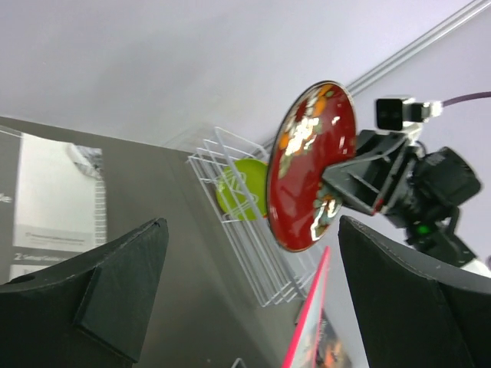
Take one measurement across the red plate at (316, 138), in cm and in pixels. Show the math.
True span: about 15.1 cm
Edge pixels: (286, 249), (333, 82)
Span in pixels = sqrt((333 - 286)^2 + (249 - 82)^2) = 173 px
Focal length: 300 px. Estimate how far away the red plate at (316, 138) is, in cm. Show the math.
Depth = focal length * true span / span in pixels = 300 * 15.1 / 173 = 26.2 cm
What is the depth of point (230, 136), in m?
0.779
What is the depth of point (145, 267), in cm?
12.0
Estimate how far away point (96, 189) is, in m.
0.394
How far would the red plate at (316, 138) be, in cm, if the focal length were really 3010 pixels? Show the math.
Depth = focal length * true span / span in pixels = 3010 * 15.1 / 173 = 262.7 cm
